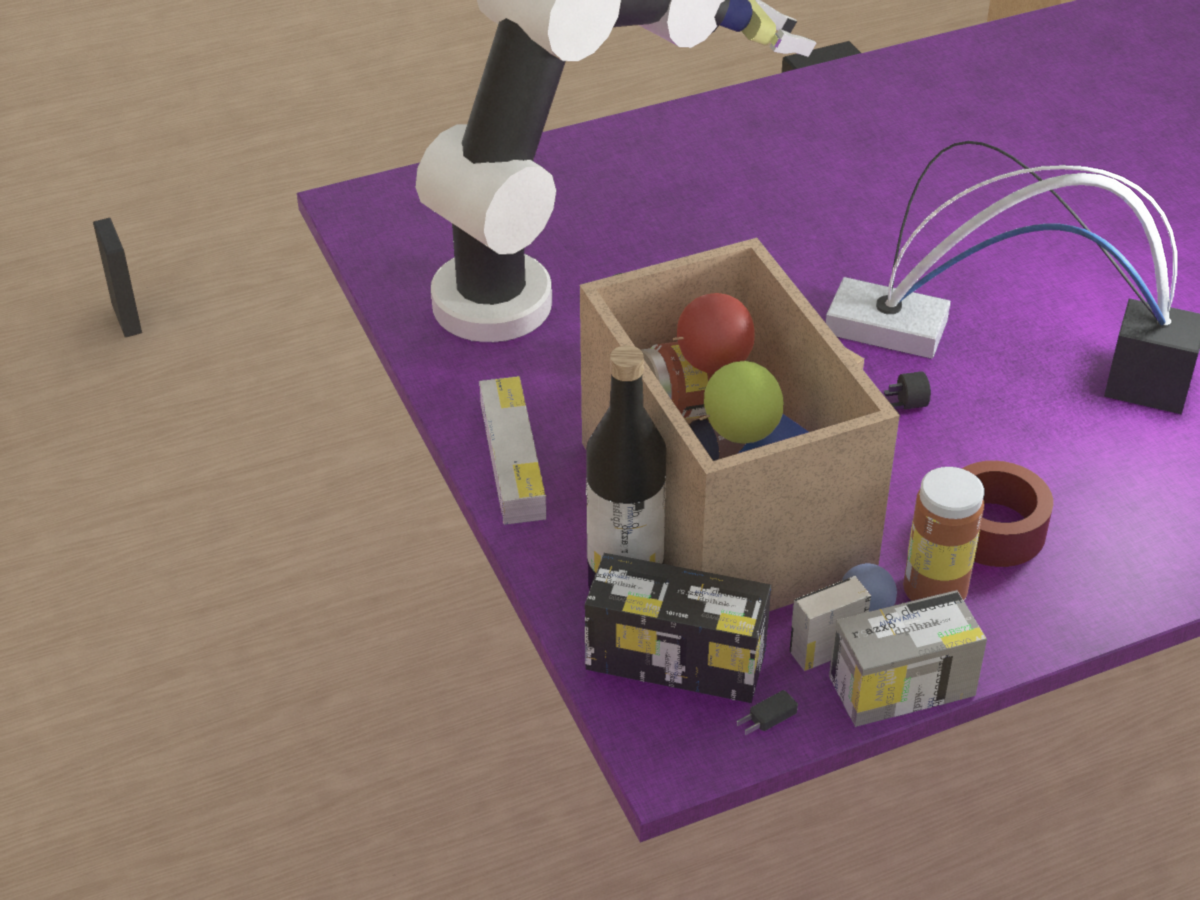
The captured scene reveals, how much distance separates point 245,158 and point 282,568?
4.016 ft

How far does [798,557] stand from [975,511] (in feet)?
0.58

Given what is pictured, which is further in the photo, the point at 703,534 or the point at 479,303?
the point at 479,303

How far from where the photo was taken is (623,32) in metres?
4.46

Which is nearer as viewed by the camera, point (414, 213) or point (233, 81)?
point (414, 213)

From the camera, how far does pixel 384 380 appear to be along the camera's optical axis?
140.32 inches

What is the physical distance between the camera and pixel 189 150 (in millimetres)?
4115

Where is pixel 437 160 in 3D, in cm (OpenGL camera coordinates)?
(-18.0, 32.1, -211.7)

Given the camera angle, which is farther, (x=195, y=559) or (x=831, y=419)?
(x=195, y=559)

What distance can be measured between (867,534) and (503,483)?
38.2 centimetres

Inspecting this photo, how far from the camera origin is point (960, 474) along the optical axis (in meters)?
1.84

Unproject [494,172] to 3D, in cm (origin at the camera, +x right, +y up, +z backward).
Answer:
(-11.5, 30.2, -207.9)

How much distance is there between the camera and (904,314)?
2.19 metres

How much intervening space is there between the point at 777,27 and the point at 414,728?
122.0 centimetres

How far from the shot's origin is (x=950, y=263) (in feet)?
7.09

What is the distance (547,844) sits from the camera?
280.9cm

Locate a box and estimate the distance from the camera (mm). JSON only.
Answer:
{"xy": [906, 657], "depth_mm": 1751}

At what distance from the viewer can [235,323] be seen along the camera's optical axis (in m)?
3.69
